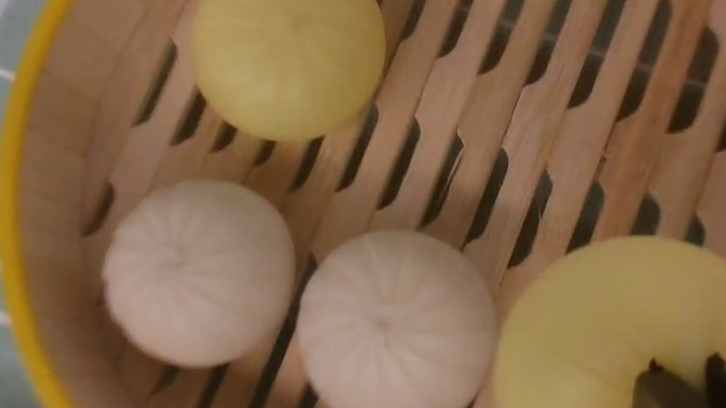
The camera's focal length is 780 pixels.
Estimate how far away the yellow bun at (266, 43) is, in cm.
21.5
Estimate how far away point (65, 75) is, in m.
0.226
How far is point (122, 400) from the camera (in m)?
0.219
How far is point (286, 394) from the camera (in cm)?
22.3
